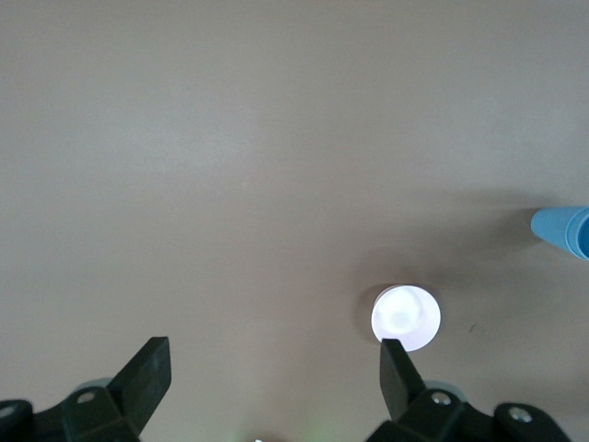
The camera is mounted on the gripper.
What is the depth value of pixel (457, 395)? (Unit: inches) 26.8
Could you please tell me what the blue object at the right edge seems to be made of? It seems to be made of plastic.
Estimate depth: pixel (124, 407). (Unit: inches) 4.5
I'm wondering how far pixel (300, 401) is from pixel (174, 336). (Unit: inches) 10.7
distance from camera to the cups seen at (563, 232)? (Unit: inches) 20.9
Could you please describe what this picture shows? A robot gripper's two black fingers reach in from the bottom edge over a plain greyish-beige surface, with a round white cup-like object near the right finger and a blue cup at the right edge.
